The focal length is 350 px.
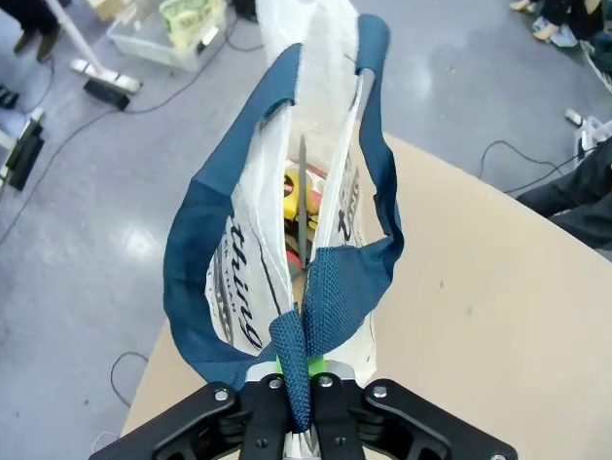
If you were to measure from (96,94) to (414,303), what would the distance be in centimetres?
173.0

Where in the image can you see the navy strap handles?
[313, 308]

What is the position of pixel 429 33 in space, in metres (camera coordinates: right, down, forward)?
(0.658, -1.044, 1.601)

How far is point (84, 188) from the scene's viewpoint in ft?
4.545

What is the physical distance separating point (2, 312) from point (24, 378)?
0.351 m

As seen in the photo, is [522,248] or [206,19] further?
[206,19]

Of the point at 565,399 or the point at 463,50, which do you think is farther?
the point at 463,50

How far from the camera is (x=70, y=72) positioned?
59.16 inches

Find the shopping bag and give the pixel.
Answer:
[252,261]

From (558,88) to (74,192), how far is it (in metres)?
2.673

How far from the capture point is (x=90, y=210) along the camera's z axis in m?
1.367

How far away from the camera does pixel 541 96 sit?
1.577m

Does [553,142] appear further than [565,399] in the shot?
Yes

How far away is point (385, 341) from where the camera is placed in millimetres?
421

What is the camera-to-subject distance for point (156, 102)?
1468mm

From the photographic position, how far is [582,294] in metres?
0.453

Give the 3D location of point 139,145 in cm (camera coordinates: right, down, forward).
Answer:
(-74.1, -38.0, 142.8)

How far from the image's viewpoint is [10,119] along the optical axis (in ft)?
4.816

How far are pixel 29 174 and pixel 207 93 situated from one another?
1.025 meters
